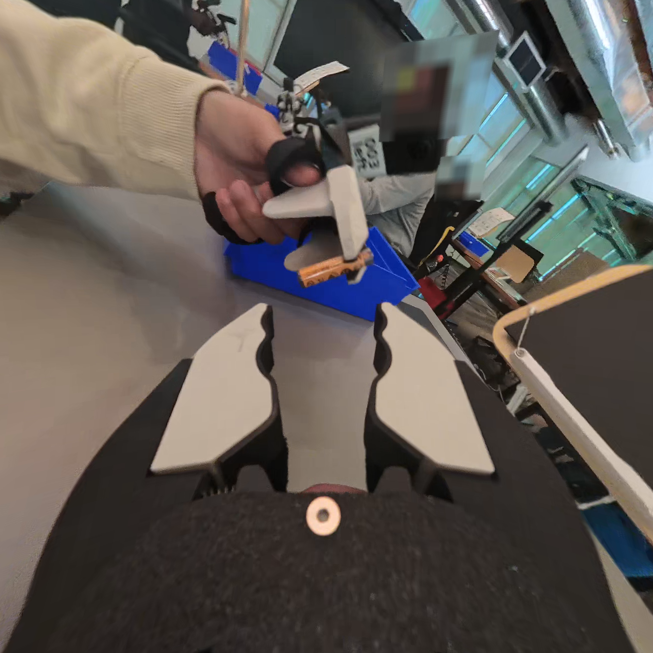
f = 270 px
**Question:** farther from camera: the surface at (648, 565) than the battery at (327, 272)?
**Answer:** Yes.

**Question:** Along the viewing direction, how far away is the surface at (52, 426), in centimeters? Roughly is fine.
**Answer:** Approx. 16 centimeters.

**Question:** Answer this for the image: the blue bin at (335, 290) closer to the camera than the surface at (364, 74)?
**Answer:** Yes.

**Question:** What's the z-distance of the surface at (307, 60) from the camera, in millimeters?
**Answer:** Approx. 2832 millimeters.

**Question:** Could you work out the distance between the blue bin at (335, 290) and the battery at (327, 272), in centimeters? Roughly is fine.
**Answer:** Approx. 27 centimeters.

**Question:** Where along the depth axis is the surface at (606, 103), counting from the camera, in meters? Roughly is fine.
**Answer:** Approx. 3.34 meters.

